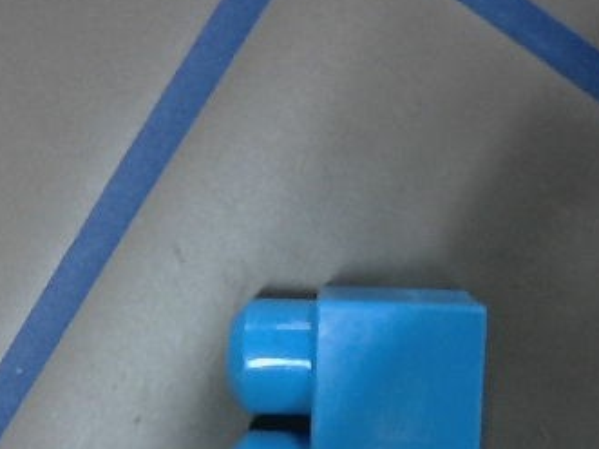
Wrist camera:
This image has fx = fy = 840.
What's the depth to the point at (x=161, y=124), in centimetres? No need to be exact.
21 centimetres.

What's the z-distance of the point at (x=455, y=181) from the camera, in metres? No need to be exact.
About 0.21 metres.

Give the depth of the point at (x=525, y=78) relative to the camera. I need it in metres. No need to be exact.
Looks like 0.21 metres.

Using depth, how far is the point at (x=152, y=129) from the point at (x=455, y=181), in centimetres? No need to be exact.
Somewhere around 8 centimetres.

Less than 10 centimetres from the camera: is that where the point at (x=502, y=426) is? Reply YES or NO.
NO.

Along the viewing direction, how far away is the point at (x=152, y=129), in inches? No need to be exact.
The point at (x=152, y=129) sits about 8 inches away.

